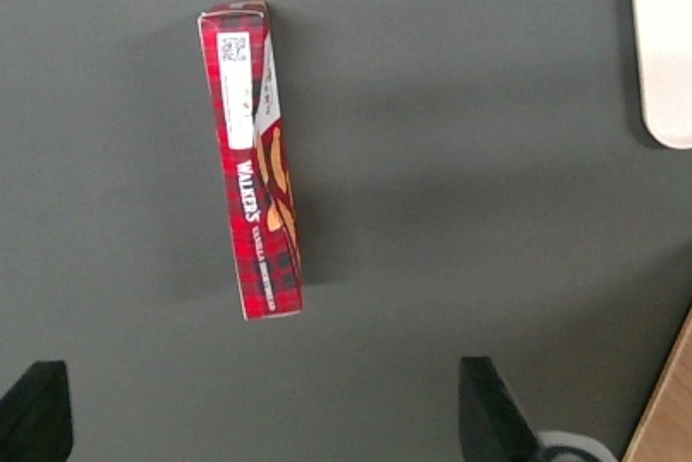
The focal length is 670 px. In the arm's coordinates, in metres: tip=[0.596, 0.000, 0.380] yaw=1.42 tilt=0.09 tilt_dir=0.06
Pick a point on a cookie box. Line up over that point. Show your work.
Cookie box: at (253, 158)
Spot straight below the gripper: (281, 97)
Error right in the image ≈ -0.017 m
Error up in the image ≈ -0.022 m
Image right, in the arm's axes = (cos(yaw), sin(yaw)) = (cos(1.42), sin(1.42)) = (0.150, 0.989)
Image up, in the arm's axes = (-sin(yaw), cos(yaw)) = (-0.989, 0.150)
Move = error right × image right + error up × image up = -0.017 × (0.150, 0.989) + (-0.022) × (-0.989, 0.150) = (0.019, -0.020) m
Target = tip + move = (0.596, 0.000) + (0.019, -0.020) = (0.615, -0.020) m
Length of the move = √(0.019² + (-0.020)²) = 0.028 m
Lined up to begin with (within 0.02 m)? 0.028 ≥ 0.02, so no
